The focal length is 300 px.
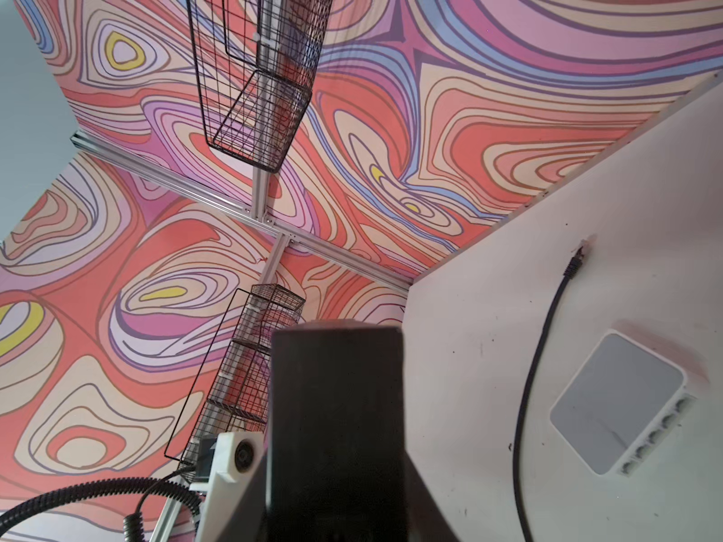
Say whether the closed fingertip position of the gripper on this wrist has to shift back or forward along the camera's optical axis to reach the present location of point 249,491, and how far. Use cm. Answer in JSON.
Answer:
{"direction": "back", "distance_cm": 2.7}

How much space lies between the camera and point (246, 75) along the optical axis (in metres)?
0.477

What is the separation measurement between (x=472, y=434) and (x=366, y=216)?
0.453 m

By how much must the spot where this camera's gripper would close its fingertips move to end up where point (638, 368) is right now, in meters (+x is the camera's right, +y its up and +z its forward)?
(0.233, -0.023, 0.179)

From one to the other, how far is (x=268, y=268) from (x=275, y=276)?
37mm

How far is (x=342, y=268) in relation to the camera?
86.8 cm

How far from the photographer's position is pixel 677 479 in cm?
24.5

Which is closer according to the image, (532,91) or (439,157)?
(532,91)

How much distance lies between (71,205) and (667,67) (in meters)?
1.069

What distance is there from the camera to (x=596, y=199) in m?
0.403

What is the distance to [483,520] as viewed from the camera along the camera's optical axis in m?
0.374

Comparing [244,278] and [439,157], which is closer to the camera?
[439,157]

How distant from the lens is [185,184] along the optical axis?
2.472ft

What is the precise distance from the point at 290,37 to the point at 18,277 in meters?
0.742

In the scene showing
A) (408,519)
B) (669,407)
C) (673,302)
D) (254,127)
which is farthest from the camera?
(254,127)

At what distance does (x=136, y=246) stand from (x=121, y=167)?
0.709 ft

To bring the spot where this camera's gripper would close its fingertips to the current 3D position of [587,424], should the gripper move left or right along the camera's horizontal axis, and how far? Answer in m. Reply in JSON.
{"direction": "right", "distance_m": 0.208}

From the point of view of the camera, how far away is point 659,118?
387 mm

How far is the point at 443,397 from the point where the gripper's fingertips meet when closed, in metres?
0.487

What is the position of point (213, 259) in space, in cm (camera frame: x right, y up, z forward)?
(-38.2, 2.8, 74.5)

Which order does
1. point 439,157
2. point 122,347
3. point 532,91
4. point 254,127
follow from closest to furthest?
point 532,91
point 254,127
point 439,157
point 122,347

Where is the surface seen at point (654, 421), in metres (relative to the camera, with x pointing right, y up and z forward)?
(0.215, -0.104, 0.251)

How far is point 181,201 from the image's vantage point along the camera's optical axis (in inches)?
30.02

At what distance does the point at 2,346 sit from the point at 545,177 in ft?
3.442

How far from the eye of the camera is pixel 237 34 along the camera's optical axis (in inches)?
17.05

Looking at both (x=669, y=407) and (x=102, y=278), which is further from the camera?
(x=102, y=278)

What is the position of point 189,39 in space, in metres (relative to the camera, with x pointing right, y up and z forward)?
(-0.280, 0.352, 0.464)
